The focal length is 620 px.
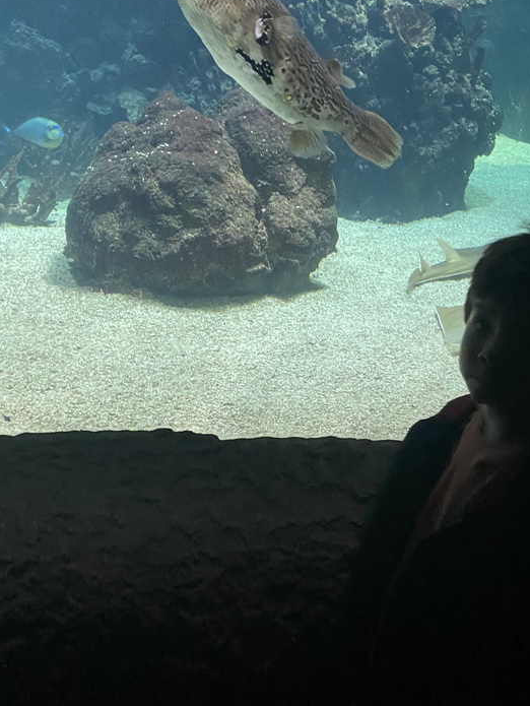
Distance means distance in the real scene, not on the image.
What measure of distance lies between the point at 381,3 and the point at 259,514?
518 inches

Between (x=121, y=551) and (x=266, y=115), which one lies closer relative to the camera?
(x=121, y=551)

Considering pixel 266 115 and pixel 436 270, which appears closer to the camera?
pixel 436 270

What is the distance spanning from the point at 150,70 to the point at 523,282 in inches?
580

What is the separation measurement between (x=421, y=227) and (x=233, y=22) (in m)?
9.50

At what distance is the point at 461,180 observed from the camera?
12.2 metres

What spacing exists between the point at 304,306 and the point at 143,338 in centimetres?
202

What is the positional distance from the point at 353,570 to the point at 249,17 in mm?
1758

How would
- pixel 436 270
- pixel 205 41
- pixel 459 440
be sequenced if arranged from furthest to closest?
pixel 436 270 → pixel 205 41 → pixel 459 440

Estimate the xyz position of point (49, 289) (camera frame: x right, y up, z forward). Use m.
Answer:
(-2.36, 0.70, 7.02)

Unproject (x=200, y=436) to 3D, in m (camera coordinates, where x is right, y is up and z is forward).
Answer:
(-0.22, -0.29, 2.17)

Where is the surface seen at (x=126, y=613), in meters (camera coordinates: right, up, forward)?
(-0.36, -0.69, 1.68)

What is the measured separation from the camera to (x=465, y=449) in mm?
1535

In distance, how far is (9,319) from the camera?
606 centimetres

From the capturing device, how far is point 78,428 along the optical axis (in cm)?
427

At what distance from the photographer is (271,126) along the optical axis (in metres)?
8.17

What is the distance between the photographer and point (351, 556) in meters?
1.72

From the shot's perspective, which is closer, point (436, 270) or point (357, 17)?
point (436, 270)

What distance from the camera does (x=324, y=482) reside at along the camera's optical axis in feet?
6.29

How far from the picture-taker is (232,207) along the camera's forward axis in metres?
7.26

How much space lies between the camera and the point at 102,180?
25.1 ft

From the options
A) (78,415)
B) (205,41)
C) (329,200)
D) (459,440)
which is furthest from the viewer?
(329,200)

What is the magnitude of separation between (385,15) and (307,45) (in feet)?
38.2
